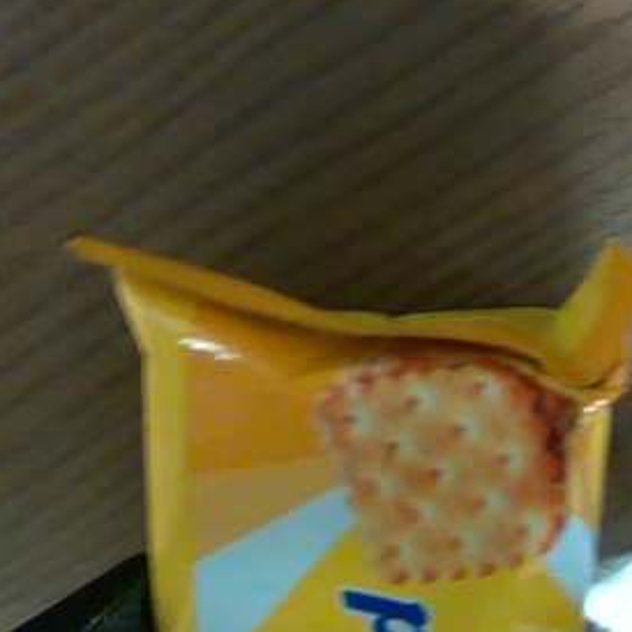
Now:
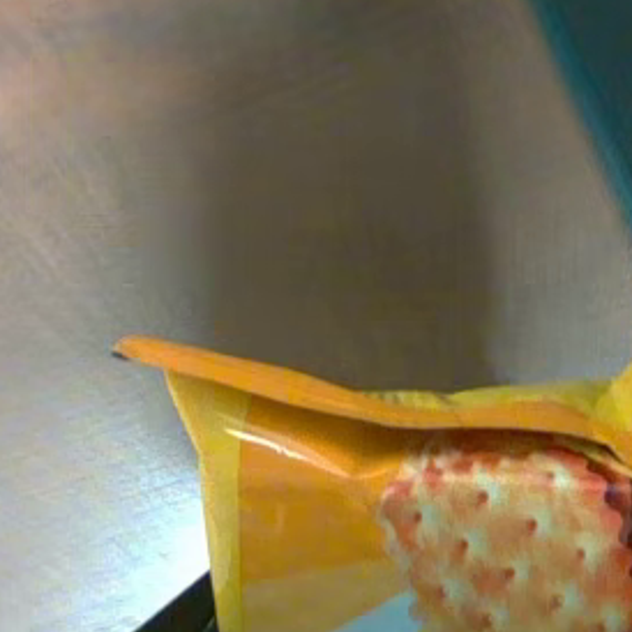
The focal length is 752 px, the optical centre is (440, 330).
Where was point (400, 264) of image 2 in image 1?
out of view
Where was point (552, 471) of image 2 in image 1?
moved
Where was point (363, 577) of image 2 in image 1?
moved
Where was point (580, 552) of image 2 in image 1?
moved
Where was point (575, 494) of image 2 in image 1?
moved
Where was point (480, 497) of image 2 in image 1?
moved
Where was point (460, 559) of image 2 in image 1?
moved
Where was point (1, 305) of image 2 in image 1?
out of view
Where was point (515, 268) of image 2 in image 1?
out of view
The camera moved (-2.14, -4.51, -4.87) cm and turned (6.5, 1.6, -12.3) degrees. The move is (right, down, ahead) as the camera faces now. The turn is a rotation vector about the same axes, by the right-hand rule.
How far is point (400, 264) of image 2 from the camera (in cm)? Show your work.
In image 1: out of view, so can't triangulate
Estimated depth ~ 14.0 cm
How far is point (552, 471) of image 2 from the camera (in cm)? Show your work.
In image 1: it moved, so can't triangulate
Estimated depth ~ 7.4 cm
